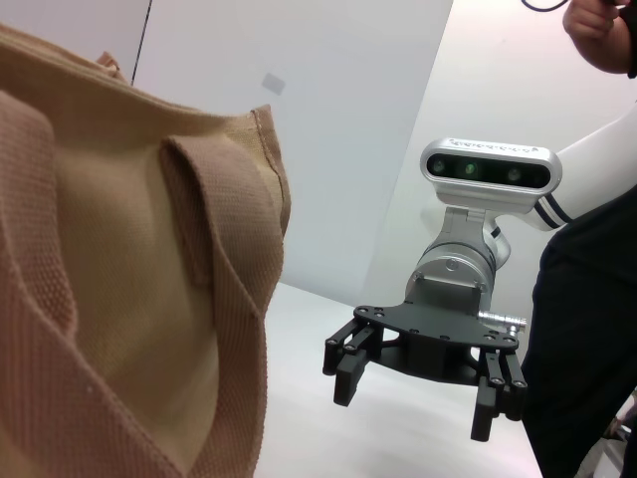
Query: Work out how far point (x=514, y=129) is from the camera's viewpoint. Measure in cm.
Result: The camera is 169.0cm from point (x=514, y=129).
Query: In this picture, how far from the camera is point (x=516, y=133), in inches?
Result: About 66.6in from the camera.
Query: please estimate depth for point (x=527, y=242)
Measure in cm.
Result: Close to 169.0cm.
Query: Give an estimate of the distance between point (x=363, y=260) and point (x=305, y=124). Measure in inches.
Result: The distance is about 9.3in.
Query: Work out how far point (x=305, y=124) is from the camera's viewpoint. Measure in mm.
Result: It's roughly 956mm from the lens.
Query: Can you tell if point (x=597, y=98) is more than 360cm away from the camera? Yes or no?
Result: no
